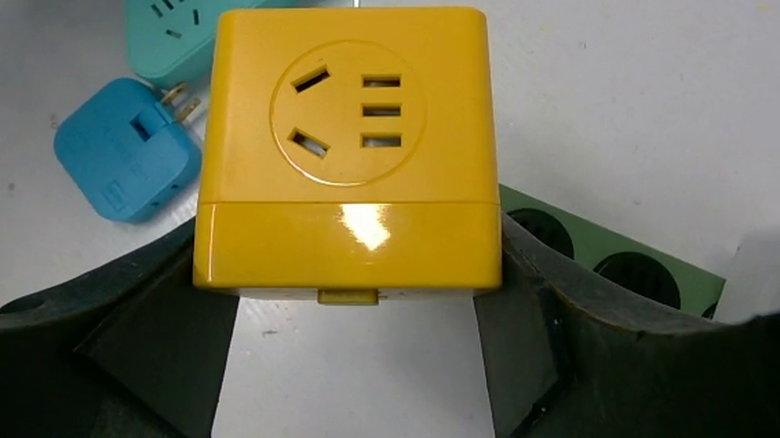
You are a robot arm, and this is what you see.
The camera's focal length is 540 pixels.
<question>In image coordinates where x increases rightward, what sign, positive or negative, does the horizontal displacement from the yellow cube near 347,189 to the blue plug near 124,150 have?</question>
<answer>negative</answer>
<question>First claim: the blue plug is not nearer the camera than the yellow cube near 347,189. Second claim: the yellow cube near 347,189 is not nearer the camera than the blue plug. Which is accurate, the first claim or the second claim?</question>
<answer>the first claim</answer>
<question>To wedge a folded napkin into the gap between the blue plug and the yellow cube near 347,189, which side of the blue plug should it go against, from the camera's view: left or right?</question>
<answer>right</answer>
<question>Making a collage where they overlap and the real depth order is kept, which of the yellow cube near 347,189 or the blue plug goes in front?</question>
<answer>the yellow cube</answer>
